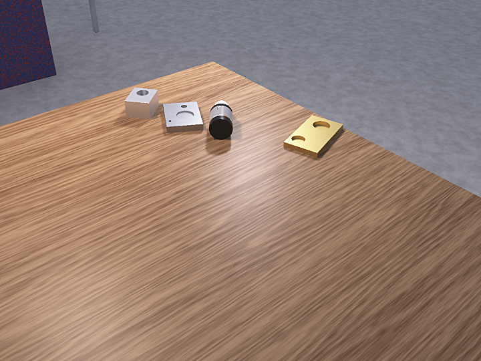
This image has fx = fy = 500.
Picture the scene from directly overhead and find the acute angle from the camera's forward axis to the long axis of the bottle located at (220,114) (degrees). 2 degrees.
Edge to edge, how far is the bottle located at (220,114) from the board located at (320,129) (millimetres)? 104 millimeters.
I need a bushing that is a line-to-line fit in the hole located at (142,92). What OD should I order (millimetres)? 27 millimeters.
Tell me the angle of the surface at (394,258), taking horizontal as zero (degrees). 0 degrees.
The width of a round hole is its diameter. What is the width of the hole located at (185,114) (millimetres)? 37 millimeters.
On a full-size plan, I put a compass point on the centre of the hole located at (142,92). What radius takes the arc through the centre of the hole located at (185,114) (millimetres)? 108 millimeters.
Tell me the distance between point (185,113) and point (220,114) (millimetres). 108 millimeters.
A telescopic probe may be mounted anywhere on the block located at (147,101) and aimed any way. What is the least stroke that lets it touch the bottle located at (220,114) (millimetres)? 128 millimeters.
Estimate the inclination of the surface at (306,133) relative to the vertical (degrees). 90 degrees.
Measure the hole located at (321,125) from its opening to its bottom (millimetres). 8 millimeters.
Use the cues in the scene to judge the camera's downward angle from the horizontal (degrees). 36 degrees.
